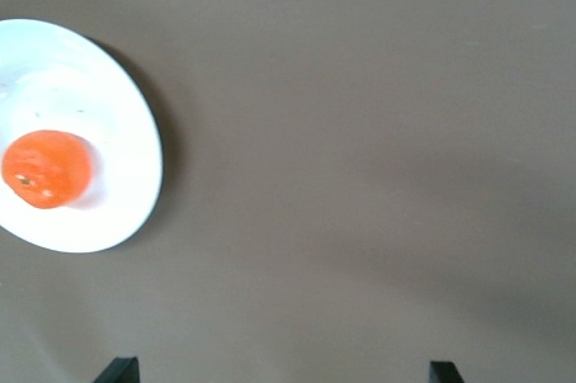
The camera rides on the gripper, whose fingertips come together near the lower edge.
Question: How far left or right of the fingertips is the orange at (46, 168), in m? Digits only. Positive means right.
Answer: -0.235

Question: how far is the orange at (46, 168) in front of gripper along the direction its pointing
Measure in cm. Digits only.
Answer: 28.8

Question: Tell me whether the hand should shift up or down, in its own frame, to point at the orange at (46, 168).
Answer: up

